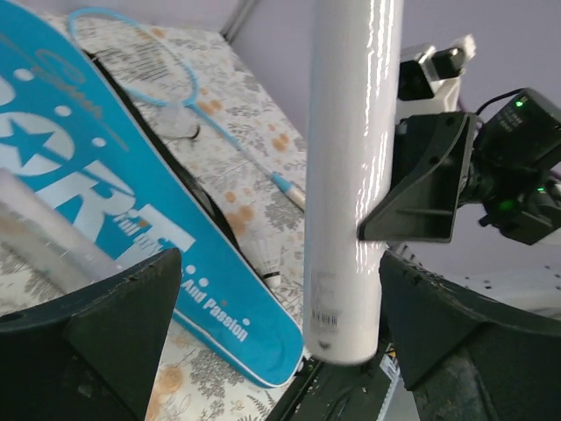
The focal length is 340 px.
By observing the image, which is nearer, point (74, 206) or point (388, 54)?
point (388, 54)

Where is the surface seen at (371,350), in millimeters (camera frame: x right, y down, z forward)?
(73, 111, 277)

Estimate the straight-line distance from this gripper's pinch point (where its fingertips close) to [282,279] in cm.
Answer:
42.4

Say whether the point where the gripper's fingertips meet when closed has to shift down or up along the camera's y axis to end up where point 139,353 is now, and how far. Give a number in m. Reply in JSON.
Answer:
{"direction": "down", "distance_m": 0.025}

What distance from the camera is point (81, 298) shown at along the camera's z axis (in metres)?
0.089

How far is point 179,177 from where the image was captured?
0.524 meters

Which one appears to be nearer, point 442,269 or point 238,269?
point 238,269

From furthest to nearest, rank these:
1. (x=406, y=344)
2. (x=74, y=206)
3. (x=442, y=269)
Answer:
(x=442, y=269) → (x=74, y=206) → (x=406, y=344)

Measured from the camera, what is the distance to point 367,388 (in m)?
0.544

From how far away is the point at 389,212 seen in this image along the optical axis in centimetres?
24.8

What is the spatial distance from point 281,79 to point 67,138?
59.6cm

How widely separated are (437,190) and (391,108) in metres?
0.076

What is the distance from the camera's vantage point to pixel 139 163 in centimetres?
49.6

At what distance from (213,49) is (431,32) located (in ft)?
1.622

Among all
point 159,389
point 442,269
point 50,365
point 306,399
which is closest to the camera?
point 50,365

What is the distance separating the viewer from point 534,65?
0.635 meters

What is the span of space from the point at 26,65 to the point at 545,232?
2.198 feet

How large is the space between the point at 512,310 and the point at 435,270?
2.839 feet

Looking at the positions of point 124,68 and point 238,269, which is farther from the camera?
point 124,68

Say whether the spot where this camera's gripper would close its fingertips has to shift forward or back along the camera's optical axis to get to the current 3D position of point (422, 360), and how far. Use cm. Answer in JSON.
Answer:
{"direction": "back", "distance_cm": 4.6}

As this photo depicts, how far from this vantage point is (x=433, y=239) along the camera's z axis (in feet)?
0.876

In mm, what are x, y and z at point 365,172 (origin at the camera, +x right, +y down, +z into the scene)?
(59, -29, 240)

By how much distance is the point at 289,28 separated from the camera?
2.801ft

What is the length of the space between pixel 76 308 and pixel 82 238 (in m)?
0.319

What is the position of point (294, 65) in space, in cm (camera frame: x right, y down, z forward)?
(3.4, -38.1, 87.5)

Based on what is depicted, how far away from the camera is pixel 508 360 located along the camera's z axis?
64 mm

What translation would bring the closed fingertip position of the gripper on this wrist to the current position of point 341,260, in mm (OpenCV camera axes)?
(46, 15, 102)
